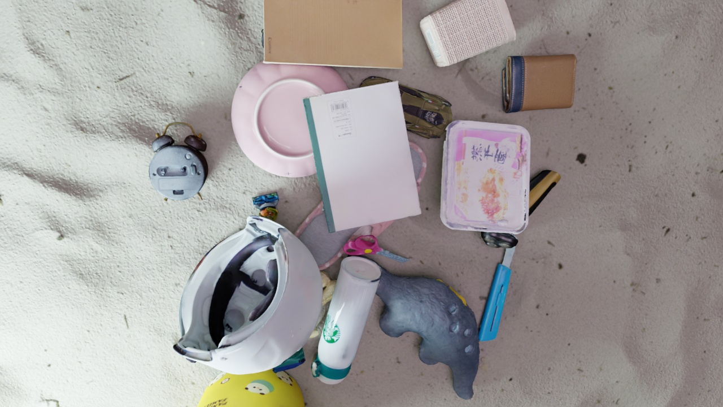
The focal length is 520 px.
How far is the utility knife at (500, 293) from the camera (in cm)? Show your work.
Edges: (496, 232), (492, 340)
Actual size parallel to the image plane ≈ 19.0 cm
Apparent size = √((496 − 492)² + (340 − 232)²) = 108 px
Distance from the camera = focal length × actual size ÷ apparent size = 520 × 19.0 ÷ 108 = 91.5 cm
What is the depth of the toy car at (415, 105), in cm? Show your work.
Edges: (359, 86), (452, 116)
Actual size parallel to the image plane ≈ 15.5 cm
Apparent size = √((452 − 359)² + (116 − 86)²) = 98 px
Distance from the camera = focal length × actual size ÷ apparent size = 520 × 15.5 ÷ 98 = 82.2 cm
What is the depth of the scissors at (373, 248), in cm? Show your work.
Edges: (343, 250), (407, 258)
Actual size parallel to the image plane ≈ 10.7 cm
Apparent size = √((407 − 343)² + (258 − 250)²) = 64 px
Distance from the camera = focal length × actual size ÷ apparent size = 520 × 10.7 ÷ 64 = 86.9 cm
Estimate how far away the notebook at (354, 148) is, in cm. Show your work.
Edges: (348, 89), (373, 225)
Actual size parallel to the image plane ≈ 21.0 cm
Apparent size = √((373 − 348)² + (225 − 89)²) = 138 px
Distance from the camera = focal length × actual size ÷ apparent size = 520 × 21.0 ÷ 138 = 79.1 cm
